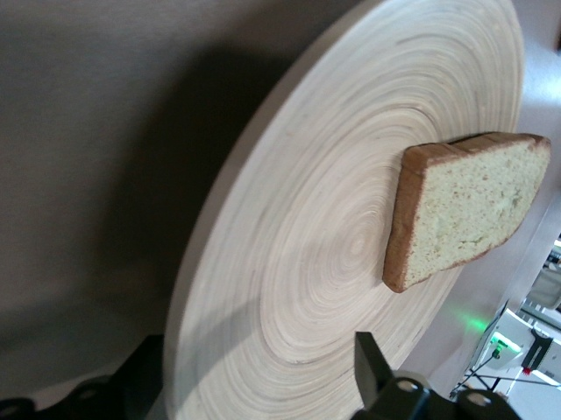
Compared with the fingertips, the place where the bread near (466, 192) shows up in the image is higher.
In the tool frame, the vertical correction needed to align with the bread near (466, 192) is 0.071 meters up.
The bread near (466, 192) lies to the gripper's right.
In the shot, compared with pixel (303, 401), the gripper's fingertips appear higher.
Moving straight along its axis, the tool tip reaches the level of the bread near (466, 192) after 0.084 meters.
